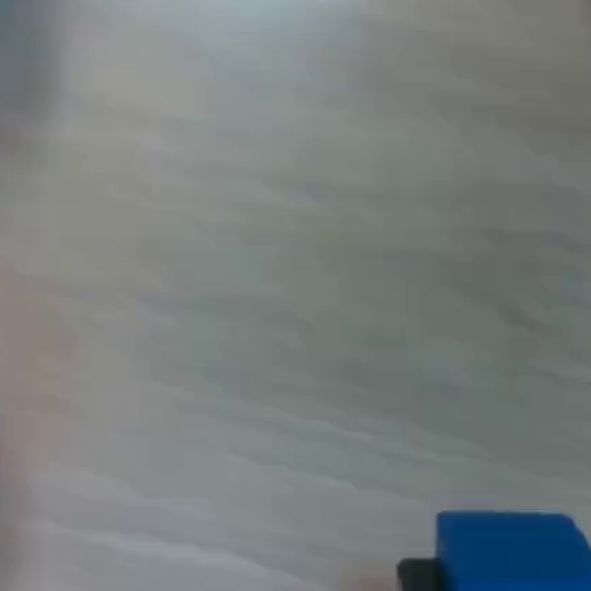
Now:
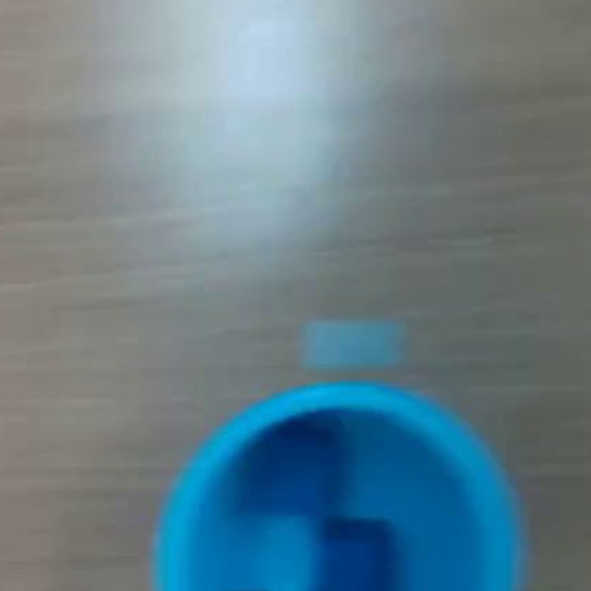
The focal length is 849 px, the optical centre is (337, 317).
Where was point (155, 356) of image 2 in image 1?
out of view
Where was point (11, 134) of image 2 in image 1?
out of view
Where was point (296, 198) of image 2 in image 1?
out of view
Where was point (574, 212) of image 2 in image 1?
out of view
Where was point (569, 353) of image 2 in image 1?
out of view
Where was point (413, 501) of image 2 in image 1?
out of view
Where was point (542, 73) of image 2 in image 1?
out of view
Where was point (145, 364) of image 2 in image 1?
out of view
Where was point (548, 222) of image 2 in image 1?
out of view
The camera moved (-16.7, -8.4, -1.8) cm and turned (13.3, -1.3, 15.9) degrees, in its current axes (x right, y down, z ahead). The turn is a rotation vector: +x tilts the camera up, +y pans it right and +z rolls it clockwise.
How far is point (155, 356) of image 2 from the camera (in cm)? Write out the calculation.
Same point in image 1: out of view, so can't triangulate
Estimated depth ≈ 31.5 cm
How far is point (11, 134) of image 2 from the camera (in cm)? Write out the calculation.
Same point in image 1: out of view, so can't triangulate
Estimated depth ≈ 31.4 cm
